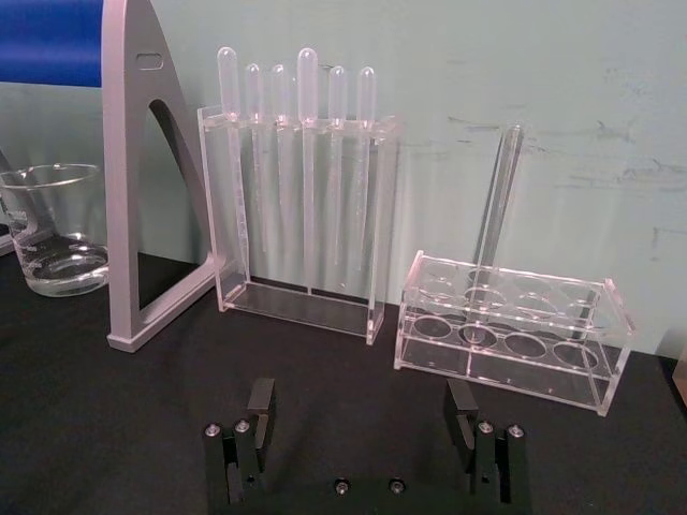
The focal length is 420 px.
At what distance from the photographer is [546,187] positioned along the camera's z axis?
33.7 centimetres

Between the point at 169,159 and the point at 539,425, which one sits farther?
the point at 169,159

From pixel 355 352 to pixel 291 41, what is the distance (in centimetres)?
27.0

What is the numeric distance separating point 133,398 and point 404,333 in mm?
214

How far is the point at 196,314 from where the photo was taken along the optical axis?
400 mm

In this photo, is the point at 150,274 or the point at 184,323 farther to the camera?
the point at 150,274

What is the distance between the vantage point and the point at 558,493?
244mm

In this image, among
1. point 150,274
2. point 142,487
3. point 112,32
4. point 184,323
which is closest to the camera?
point 142,487

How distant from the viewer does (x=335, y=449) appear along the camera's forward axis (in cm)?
26.9

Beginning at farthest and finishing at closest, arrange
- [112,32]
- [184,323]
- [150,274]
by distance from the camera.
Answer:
1. [150,274]
2. [184,323]
3. [112,32]

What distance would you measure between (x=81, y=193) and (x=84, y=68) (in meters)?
0.129

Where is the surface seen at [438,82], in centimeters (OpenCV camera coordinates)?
(7.7, -13.9, 33.2)

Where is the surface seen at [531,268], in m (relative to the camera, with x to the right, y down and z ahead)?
(0.168, 0.010, 0.369)

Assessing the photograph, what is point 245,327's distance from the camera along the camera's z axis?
1.262 ft

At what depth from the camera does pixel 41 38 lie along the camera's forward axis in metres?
0.326

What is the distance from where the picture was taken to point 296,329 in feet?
1.264

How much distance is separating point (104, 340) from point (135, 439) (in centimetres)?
12.5

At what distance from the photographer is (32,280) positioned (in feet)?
1.369

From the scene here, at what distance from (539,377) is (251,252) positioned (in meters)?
0.300

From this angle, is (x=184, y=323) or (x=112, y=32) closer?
(x=112, y=32)

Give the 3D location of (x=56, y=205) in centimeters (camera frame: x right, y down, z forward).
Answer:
(-26.4, -4.9, 38.8)

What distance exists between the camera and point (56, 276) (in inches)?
16.37

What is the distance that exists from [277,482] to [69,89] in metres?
0.472
